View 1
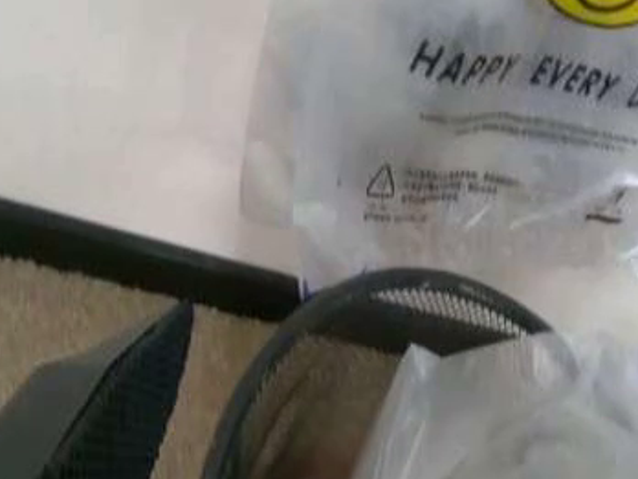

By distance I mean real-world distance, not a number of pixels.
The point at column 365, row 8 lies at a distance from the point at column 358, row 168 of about 6.9 cm.
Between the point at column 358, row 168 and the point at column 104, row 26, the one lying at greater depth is the point at column 104, row 26.
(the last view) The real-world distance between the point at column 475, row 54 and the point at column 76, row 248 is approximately 37.5 cm.
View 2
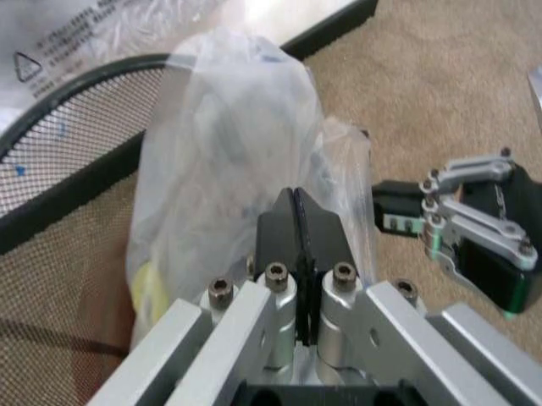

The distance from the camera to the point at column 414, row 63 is 59.3 cm.
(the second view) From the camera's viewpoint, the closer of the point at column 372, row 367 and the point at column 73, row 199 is the point at column 372, row 367.
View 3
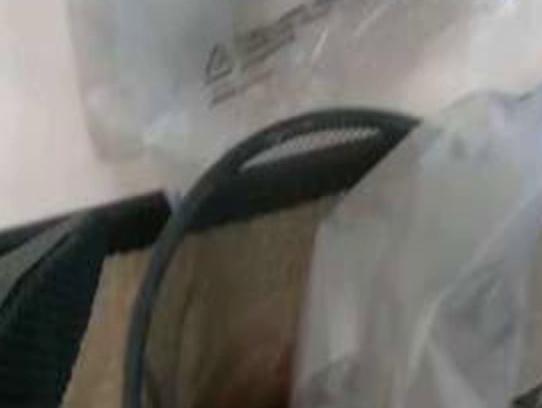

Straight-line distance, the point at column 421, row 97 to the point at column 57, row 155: 32.9 cm.
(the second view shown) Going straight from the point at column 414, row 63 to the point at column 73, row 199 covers 68.7 cm.
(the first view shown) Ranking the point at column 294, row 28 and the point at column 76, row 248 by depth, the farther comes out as the point at column 76, row 248.
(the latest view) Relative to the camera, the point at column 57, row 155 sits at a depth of 53.3 cm.
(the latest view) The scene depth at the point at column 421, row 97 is 61.5 cm.
